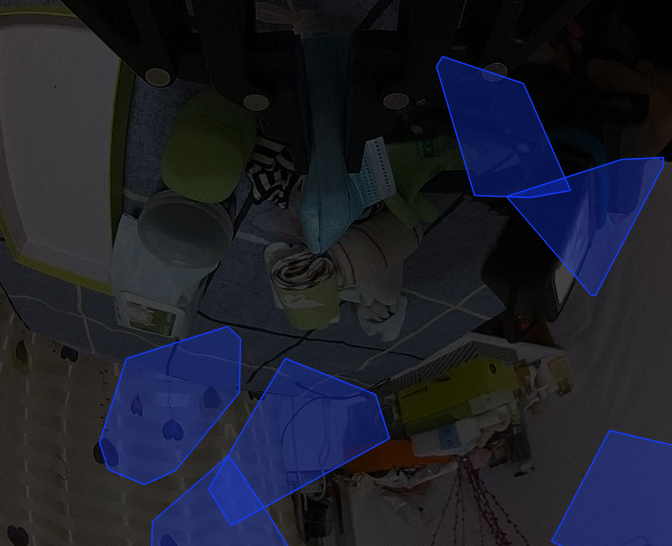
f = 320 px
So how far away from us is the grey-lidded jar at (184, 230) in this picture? 203 mm
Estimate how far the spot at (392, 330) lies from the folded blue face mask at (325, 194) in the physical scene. 293 mm
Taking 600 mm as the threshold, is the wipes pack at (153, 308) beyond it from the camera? no
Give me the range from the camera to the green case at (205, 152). 156 mm
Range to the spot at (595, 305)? 881 mm
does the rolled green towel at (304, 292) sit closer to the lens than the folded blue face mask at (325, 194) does no
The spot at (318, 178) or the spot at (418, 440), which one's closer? the spot at (318, 178)
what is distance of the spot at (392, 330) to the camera 382 mm
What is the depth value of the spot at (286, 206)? 242 mm
